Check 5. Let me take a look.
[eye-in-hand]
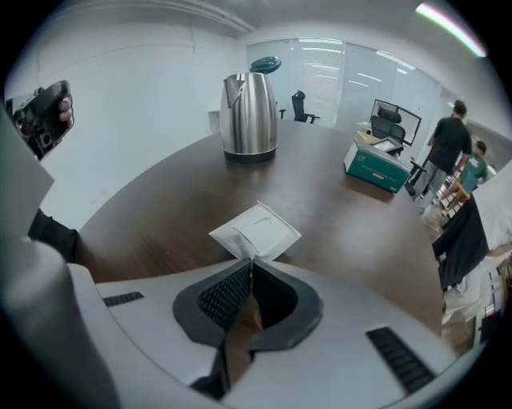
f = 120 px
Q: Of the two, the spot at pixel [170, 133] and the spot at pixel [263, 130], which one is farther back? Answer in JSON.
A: {"estimate": "spot at pixel [170, 133]"}
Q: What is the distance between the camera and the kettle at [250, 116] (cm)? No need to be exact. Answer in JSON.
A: {"estimate_cm": 23}
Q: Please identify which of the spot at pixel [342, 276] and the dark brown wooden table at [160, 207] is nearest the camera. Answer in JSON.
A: {"estimate": "spot at pixel [342, 276]"}
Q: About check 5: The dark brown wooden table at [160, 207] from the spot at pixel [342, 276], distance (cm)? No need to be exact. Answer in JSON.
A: {"estimate_cm": 31}
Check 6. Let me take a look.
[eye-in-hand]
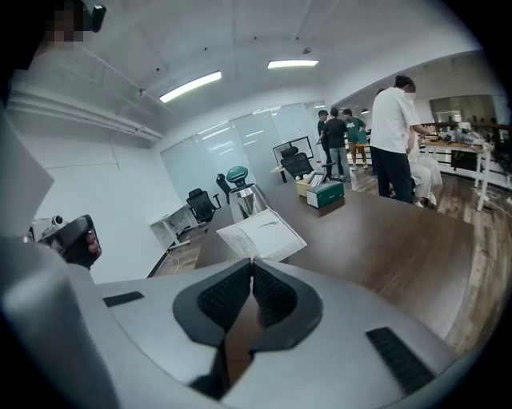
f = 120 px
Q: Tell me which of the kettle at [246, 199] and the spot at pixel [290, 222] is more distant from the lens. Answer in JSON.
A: {"estimate": "spot at pixel [290, 222]"}
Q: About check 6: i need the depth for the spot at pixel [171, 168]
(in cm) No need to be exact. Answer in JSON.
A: {"estimate_cm": 297}
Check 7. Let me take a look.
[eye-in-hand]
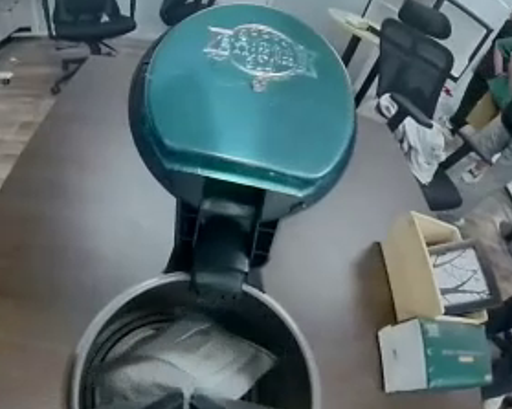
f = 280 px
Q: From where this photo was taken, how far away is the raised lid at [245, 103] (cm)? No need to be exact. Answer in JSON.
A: {"estimate_cm": 10}
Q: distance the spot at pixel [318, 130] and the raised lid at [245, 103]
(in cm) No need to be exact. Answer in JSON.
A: {"estimate_cm": 3}
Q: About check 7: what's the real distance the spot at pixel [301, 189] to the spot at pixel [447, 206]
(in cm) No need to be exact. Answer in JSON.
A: {"estimate_cm": 155}
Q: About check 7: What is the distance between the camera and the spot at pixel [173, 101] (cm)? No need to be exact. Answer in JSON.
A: {"estimate_cm": 10}
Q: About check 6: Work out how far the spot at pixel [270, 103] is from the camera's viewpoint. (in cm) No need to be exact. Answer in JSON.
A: {"estimate_cm": 289}
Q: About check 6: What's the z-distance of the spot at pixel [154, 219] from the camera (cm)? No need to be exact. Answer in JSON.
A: {"estimate_cm": 222}
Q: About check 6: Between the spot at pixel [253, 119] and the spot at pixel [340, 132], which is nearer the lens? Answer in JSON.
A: {"estimate": "spot at pixel [340, 132]"}
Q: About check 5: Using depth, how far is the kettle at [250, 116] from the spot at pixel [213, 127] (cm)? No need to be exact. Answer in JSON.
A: {"estimate_cm": 289}
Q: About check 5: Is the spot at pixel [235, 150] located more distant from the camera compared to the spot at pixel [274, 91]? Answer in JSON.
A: {"estimate": false}
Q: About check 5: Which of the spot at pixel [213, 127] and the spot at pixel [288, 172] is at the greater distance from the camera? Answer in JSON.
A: {"estimate": "spot at pixel [213, 127]"}
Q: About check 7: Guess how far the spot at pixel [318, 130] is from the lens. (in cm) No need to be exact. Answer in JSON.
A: {"estimate_cm": 10}
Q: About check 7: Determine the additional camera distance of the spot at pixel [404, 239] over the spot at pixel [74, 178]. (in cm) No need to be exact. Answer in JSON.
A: {"estimate_cm": 7}
